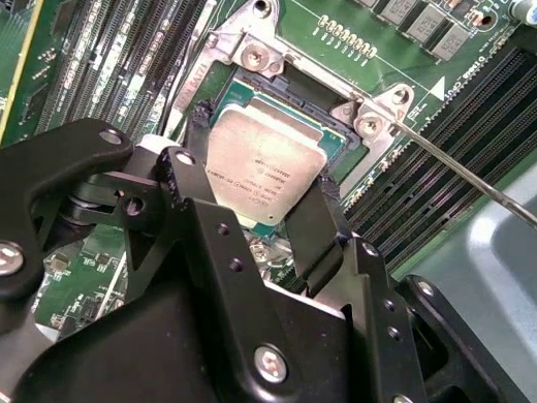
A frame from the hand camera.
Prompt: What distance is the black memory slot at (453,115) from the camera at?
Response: 14.0 cm from the camera.

